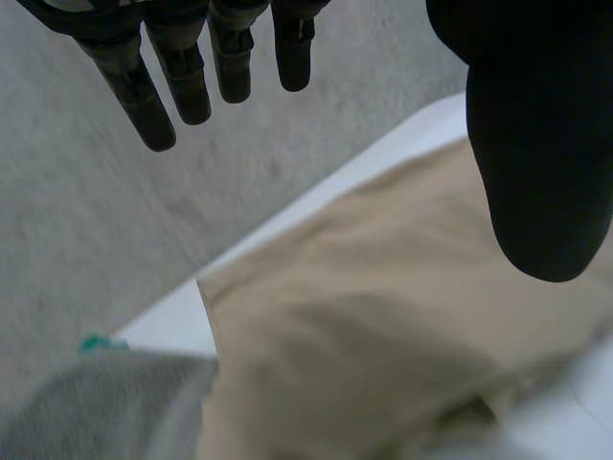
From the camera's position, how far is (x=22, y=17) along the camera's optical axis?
50.3 centimetres

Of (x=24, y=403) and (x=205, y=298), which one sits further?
(x=205, y=298)

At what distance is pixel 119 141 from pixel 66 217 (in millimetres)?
135

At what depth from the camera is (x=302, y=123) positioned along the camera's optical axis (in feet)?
2.388

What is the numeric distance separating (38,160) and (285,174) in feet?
1.268

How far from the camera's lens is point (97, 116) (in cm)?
55.2

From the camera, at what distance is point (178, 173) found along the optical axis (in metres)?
0.615

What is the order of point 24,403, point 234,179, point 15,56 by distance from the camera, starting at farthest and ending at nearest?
point 234,179 → point 15,56 → point 24,403

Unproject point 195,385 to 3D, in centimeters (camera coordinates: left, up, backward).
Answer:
(8.1, -11.0, -27.0)

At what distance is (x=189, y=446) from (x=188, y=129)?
0.510 meters

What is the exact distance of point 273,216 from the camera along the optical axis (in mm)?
704

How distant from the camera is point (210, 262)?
2.120 ft

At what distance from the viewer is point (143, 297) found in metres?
0.595

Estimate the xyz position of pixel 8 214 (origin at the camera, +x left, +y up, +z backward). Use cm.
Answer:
(40.4, 2.6, -50.3)

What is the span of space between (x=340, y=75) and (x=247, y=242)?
401mm

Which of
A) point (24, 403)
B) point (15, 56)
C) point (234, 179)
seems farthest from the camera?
point (234, 179)

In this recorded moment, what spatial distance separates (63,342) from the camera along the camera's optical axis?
54.2 centimetres

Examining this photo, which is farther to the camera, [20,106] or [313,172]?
[313,172]

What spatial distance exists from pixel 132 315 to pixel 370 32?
728 millimetres

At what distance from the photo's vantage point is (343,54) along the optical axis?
769mm

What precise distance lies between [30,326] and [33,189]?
7.54 inches

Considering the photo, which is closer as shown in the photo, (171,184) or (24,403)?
(24,403)

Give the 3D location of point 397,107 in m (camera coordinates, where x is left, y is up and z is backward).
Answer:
(-0.203, 0.285, -0.852)
